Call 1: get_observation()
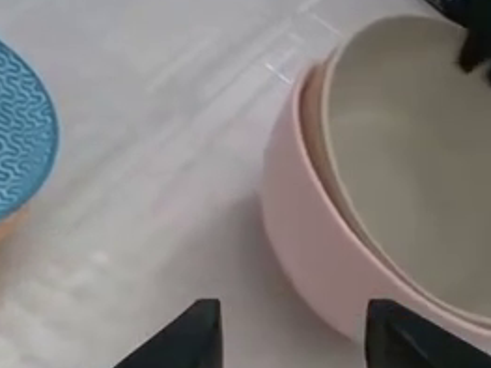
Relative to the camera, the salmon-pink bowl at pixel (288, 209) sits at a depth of 0.29m.
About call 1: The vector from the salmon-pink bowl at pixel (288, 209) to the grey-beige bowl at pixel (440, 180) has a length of 0.13m.
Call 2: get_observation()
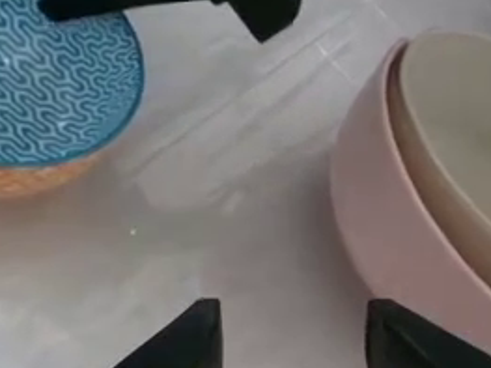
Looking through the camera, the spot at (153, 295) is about 0.27m away.
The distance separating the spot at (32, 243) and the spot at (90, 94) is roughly 0.07m.
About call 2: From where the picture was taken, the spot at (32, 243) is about 0.26m away.
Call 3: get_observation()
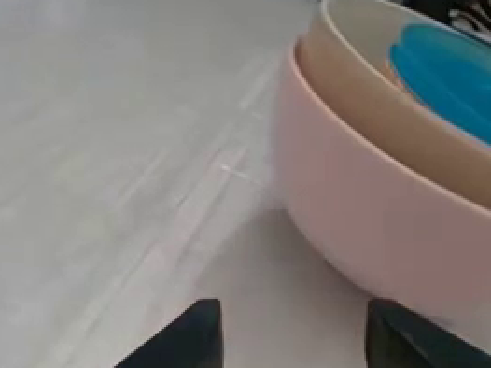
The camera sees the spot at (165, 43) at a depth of 0.47m.
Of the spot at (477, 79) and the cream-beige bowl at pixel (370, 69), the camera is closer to the cream-beige bowl at pixel (370, 69).
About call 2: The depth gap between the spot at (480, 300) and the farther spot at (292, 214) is 0.09m.
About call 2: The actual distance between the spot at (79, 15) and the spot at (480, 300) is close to 0.20m.
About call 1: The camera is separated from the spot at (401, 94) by 0.36m.
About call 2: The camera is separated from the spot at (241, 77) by 0.38m.
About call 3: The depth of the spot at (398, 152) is 0.23m.
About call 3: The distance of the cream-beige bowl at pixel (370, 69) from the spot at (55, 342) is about 0.16m.
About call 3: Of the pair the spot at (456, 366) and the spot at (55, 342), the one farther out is the spot at (55, 342).
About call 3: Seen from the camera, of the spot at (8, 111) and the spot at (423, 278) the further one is the spot at (8, 111).
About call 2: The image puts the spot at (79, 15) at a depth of 0.25m.
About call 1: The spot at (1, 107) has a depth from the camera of 0.28m.
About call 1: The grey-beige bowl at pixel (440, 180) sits 0.38m from the camera.
